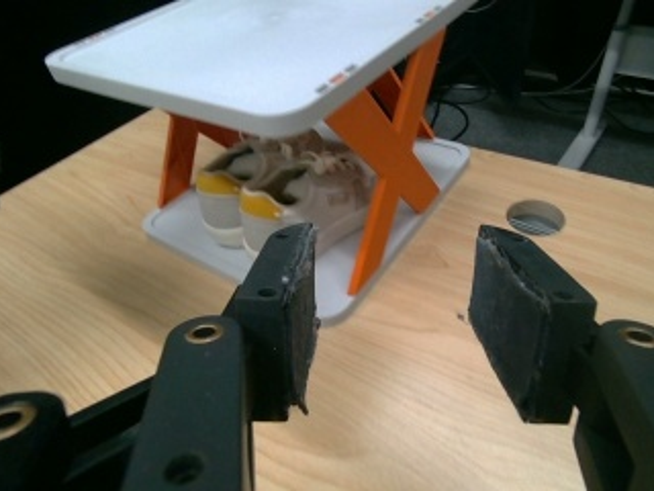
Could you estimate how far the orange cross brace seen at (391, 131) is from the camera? 32 cm
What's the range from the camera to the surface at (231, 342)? 7 cm
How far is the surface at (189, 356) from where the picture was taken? 6 cm
